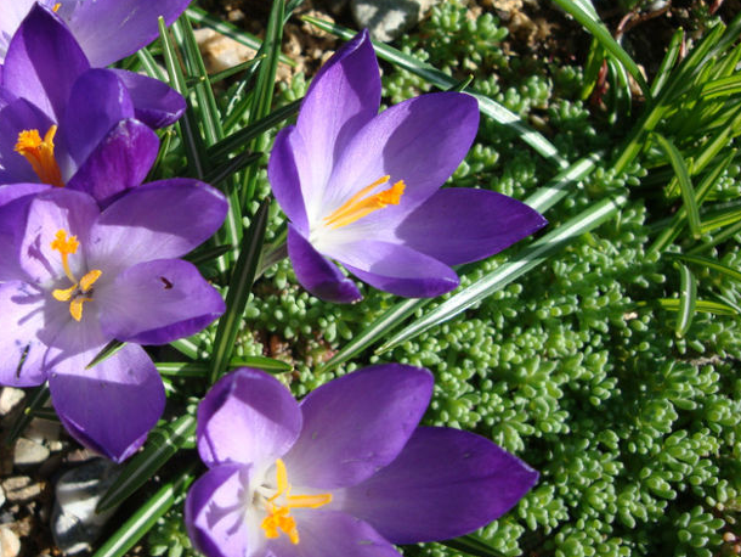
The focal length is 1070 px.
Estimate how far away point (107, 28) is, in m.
0.210
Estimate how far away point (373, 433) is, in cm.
18.7
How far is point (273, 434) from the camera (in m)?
0.188
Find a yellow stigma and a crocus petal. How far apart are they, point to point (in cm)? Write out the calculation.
Yellow stigma: pixel (366, 202), depth ≈ 20.4 cm
Crocus petal: pixel (440, 487), depth ≈ 18.9 cm
Difference in the image plane ≈ 5.2 cm
Depth difference = 20.4 - 18.9 = 1.5 cm
Total distance = √(difference in the image plane² + depth difference²) = √(5.2² + 1.5²) = 5.4 cm
